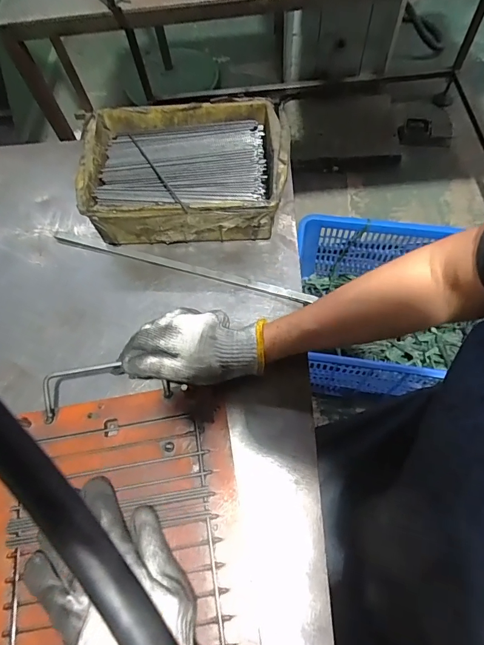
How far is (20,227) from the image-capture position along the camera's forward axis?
54.1 cm

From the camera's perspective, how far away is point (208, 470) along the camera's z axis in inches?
15.27

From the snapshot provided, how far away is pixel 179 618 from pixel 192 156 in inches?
19.51

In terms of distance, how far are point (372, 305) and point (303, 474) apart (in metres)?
0.186

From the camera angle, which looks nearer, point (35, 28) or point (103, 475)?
point (103, 475)

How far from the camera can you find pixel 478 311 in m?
0.352

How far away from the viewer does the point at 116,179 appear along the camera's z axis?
49.3 centimetres

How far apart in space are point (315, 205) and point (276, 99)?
0.543 m

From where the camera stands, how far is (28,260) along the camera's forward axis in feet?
1.694

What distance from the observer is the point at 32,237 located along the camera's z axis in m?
0.531

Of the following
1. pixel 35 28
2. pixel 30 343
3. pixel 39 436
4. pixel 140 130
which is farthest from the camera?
pixel 35 28

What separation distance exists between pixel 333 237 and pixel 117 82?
1327mm

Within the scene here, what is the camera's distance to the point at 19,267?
51.3cm

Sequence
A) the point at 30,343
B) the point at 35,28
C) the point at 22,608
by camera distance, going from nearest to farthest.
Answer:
the point at 22,608 → the point at 30,343 → the point at 35,28

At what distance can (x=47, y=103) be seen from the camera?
2.306 feet

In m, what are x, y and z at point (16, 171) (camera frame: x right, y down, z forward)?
(-0.338, -0.226, 0.576)

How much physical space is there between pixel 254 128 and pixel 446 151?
3.924ft

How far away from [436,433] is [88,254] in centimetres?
45.1

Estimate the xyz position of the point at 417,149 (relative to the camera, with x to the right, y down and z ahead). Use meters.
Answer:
(0.658, -0.649, 1.439)

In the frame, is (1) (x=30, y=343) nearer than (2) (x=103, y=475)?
No

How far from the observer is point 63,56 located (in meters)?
1.280

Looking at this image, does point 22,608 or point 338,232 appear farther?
point 338,232

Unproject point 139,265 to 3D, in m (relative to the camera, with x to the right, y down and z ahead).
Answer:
(-0.134, -0.074, 0.502)
